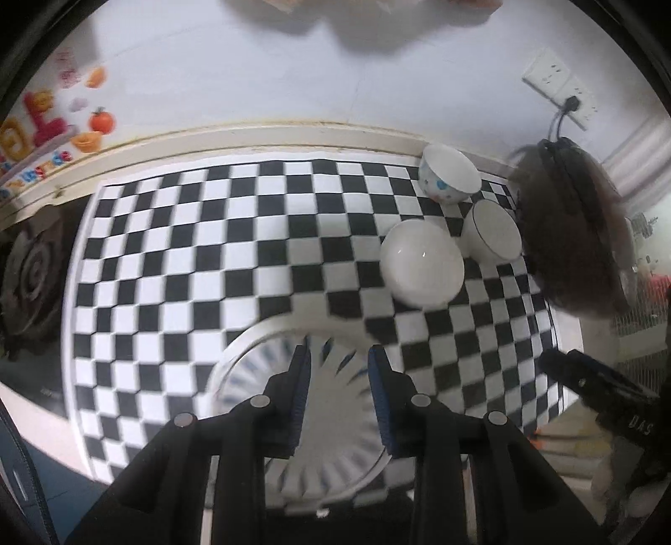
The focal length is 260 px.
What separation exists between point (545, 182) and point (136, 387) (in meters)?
0.723

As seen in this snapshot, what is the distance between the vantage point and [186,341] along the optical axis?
27.8 cm

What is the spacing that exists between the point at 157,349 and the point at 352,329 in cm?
24.7

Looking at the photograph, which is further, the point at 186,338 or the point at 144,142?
the point at 144,142

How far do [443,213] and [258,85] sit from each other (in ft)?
1.201

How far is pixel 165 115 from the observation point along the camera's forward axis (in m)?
0.289

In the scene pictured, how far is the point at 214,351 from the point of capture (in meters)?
0.281

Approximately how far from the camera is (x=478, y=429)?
0.061 meters

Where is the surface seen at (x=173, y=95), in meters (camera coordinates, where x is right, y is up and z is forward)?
(-0.247, 0.288, 0.261)

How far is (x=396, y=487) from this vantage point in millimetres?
256

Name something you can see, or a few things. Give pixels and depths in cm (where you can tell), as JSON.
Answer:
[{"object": "dark-rimmed white bowl", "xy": [493, 231], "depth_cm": 34.5}, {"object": "plain white bowl", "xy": [422, 262], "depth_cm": 32.6}, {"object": "socket", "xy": [557, 84]}, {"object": "dark wok", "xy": [575, 235]}, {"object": "blue-patterned bowl", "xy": [449, 178], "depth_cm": 38.6}]

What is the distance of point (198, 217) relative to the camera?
0.335m

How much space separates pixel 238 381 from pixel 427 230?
295 mm

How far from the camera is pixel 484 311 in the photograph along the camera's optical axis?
362mm

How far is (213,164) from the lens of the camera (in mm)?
370

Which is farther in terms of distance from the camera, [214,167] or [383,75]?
[214,167]

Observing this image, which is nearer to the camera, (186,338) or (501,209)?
(186,338)

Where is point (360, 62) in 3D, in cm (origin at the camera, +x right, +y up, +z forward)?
(3.7, 31.4, 26.8)
